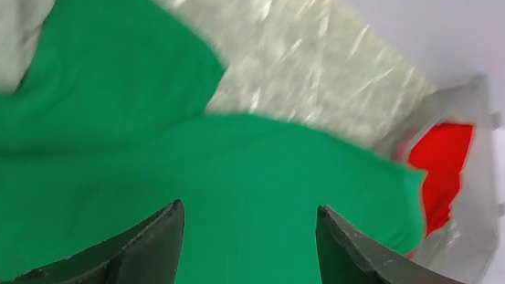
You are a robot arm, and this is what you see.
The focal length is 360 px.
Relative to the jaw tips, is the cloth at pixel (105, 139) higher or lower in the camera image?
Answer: higher
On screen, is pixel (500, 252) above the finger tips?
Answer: nope
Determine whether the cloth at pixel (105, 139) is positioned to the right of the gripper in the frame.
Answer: nope
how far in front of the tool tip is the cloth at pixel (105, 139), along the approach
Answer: 13.6 centimeters
